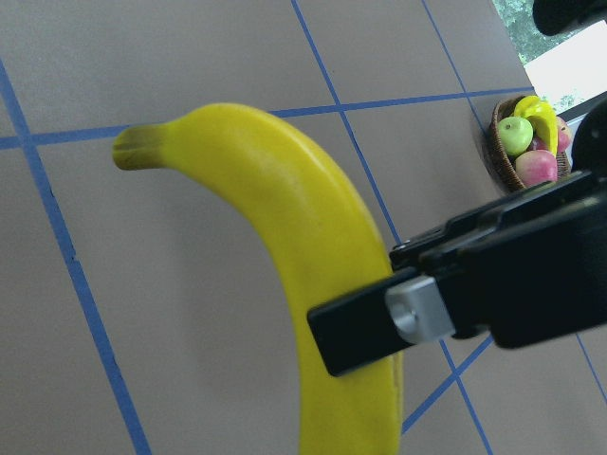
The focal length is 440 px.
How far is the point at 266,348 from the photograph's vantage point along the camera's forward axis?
16.82 inches

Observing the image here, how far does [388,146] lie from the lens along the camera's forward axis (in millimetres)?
658

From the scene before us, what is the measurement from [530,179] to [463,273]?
32.33 inches

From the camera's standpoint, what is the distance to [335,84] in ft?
2.047

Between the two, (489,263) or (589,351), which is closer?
(489,263)

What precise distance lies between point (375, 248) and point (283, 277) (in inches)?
1.21

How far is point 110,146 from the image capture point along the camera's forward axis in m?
0.393

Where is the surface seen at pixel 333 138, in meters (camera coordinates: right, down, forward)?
(0.040, -0.120, 0.585)

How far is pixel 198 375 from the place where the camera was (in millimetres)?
379

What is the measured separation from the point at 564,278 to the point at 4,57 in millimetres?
430

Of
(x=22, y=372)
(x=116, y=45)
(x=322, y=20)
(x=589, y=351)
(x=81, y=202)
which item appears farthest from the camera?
(x=589, y=351)

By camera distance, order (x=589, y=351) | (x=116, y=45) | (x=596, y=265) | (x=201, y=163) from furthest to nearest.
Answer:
(x=589, y=351) > (x=116, y=45) > (x=201, y=163) > (x=596, y=265)

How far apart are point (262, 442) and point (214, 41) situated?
0.429 meters

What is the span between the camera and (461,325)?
106 millimetres

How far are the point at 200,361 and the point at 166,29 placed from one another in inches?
13.59

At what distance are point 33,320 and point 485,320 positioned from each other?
32.3cm

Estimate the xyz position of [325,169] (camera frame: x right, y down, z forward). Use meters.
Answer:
(0.007, -0.019, 0.142)

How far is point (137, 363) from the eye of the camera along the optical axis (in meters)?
0.352

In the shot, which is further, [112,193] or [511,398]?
[511,398]

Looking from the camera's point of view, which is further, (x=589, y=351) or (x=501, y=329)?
(x=589, y=351)

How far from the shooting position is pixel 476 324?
10.4 cm

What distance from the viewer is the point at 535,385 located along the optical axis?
0.705 meters

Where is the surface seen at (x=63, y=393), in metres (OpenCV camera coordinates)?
(-0.172, 0.118, 0.314)
